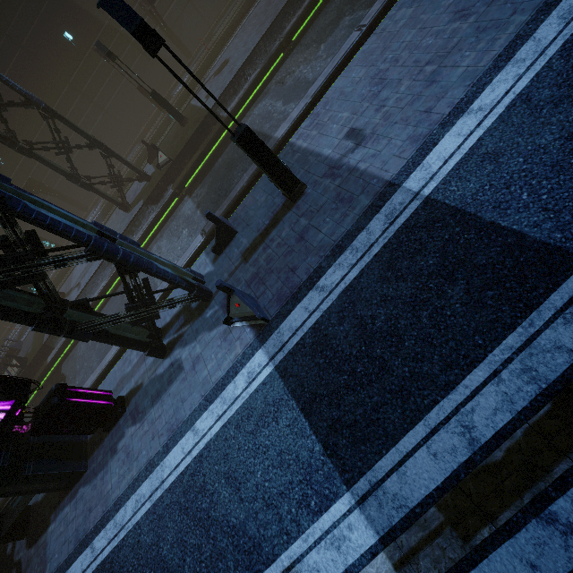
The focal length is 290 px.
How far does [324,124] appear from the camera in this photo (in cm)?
930

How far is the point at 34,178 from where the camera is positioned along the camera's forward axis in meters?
26.2

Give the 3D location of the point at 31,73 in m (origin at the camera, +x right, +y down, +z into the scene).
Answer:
(-20.34, -16.98, 22.88)

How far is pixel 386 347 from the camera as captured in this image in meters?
5.32

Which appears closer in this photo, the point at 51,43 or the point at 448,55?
the point at 448,55

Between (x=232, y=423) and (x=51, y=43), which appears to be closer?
(x=232, y=423)

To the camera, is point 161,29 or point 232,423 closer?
point 232,423

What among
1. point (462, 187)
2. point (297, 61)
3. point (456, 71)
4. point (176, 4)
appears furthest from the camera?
point (176, 4)

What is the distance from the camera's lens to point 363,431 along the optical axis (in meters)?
5.02

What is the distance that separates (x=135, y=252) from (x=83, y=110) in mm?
26220

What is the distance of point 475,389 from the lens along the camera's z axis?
4.27m

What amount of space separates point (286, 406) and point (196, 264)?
6833 millimetres

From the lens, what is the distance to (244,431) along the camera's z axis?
6.57 meters

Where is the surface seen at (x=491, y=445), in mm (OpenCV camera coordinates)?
(2831, 2189, 3947)

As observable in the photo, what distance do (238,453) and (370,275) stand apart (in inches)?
194

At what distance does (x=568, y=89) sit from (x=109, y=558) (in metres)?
14.8

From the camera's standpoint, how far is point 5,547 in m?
11.7

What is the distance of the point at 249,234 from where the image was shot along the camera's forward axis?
31.3 feet

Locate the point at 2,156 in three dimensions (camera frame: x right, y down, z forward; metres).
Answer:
(-24.40, -11.18, 24.59)

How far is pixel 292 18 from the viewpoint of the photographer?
53.7ft

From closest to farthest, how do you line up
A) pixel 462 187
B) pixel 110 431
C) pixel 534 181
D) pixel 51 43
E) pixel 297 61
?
pixel 534 181
pixel 462 187
pixel 110 431
pixel 297 61
pixel 51 43

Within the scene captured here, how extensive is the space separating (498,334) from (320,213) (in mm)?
4960

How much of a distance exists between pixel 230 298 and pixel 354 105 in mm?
6913
